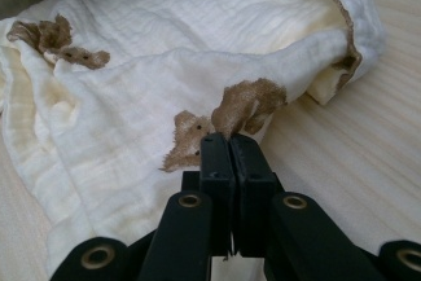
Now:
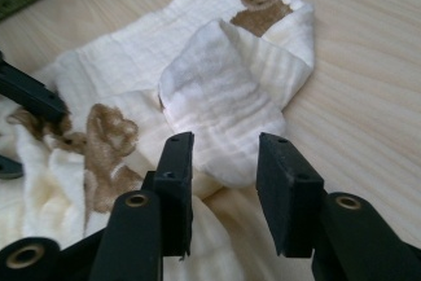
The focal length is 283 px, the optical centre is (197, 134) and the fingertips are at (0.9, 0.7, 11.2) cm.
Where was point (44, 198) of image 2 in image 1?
[53, 100]
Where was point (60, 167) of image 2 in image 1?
[64, 74]
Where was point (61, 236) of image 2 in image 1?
[69, 126]
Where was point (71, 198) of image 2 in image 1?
[77, 97]
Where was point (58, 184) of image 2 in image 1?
[66, 86]
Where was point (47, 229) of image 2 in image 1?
[56, 122]
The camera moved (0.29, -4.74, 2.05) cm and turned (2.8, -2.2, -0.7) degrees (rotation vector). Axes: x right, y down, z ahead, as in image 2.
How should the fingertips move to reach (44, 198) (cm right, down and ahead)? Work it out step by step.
Match in image 1: (53, 100)
Lens distortion: small
With the camera's turn undone = (53, 100) rotated by (-2.8, 2.2, 0.7) degrees = (67, 113)
Shift in y = 113 - 198 = -85 px
Pixels from centre = 113 - 134 = -21 px
Depth = (focal length * move down - pixels from centre * move ahead) / shift = (283 * (-4.74) - (-21) * 2.05) / (-85) = (-1341.42 - (-43.05)) / (-85) = -1298.37 / (-85) = 15.3 cm
Right of the camera = (x - centre x) * depth / focal length = (44 - 197) * 15.3 / 283 = -8.3 cm
Down from the camera = (y - centre y) * depth / focal length = (198 - 134) * 15.3 / 283 = 3.5 cm
Offset = (right, down, depth) - fingertips = (-8.3, 3.5, 15.3) - (0.9, 0.7, 11.2) = (-9.2, 2.8, 4.1) cm
Is that point where the fingertips would close? no
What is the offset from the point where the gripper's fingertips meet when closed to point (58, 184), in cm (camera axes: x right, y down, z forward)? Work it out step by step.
Match in image 1: (66, 86)
Lens distortion: small
With the camera's turn undone = (66, 86) rotated by (-2.8, 2.2, 0.7) degrees = (80, 99)
Shift in y = 99 - 184 = -85 px
Pixels from centre = 99 - 134 = -35 px
Depth = (focal length * move down - pixels from centre * move ahead) / shift = (283 * (-4.74) - (-35) * 2.05) / (-85) = (-1341.42 - (-71.75)) / (-85) = -1269.67 / (-85) = 14.9 cm
Right of the camera = (x - centre x) * depth / focal length = (58 - 197) * 14.9 / 283 = -7.3 cm
Down from the camera = (y - centre y) * depth / focal length = (184 - 134) * 14.9 / 283 = 2.6 cm
Offset = (right, down, depth) - fingertips = (-7.3, 2.6, 14.9) - (0.9, 0.7, 11.2) = (-8.2, 1.9, 3.7) cm
Is that point where the fingertips would close? no
